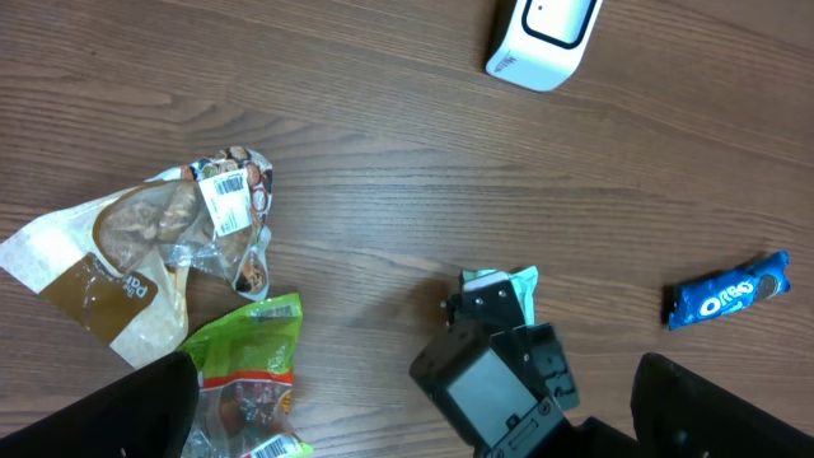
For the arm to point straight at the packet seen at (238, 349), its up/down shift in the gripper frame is 18.7 cm down.
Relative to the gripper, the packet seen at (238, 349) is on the left.
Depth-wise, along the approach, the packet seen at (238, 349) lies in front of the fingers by 21.4 cm.
